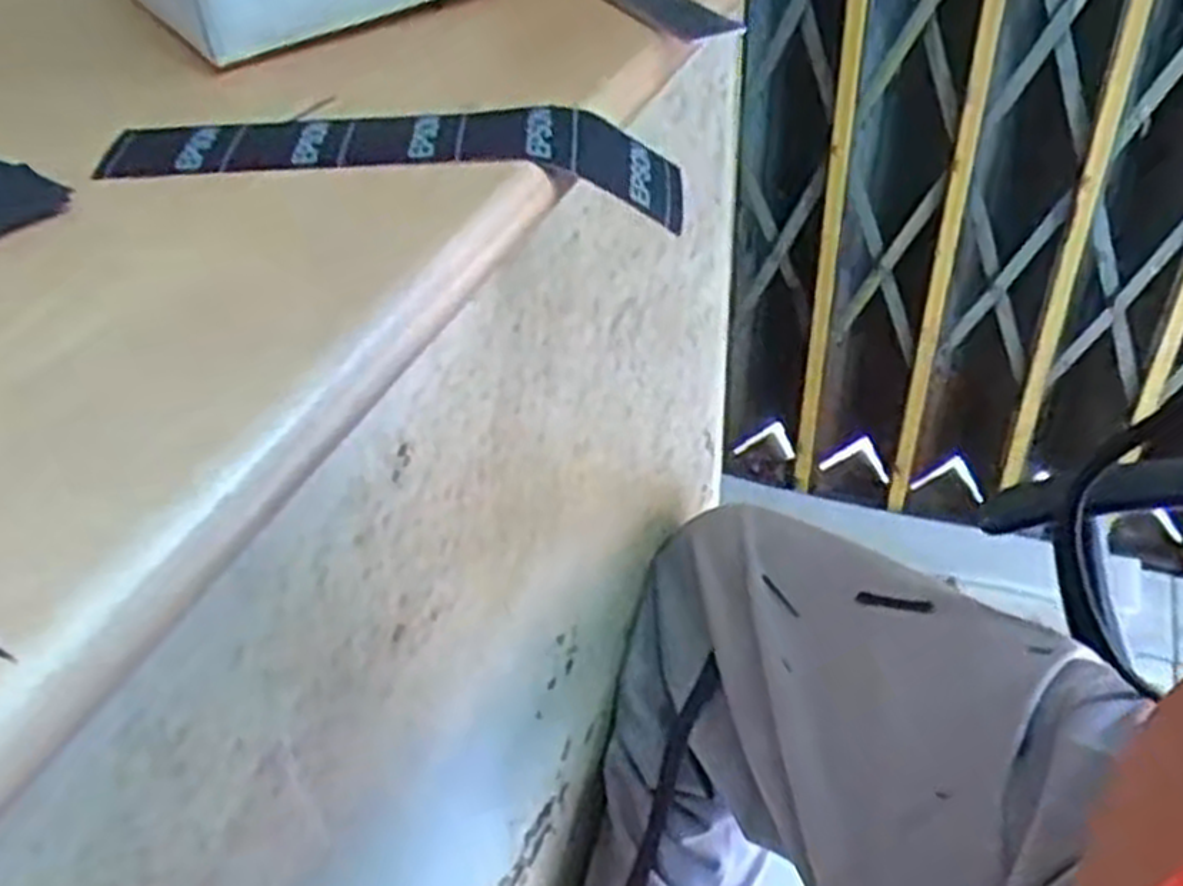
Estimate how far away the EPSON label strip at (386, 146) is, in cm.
37.8
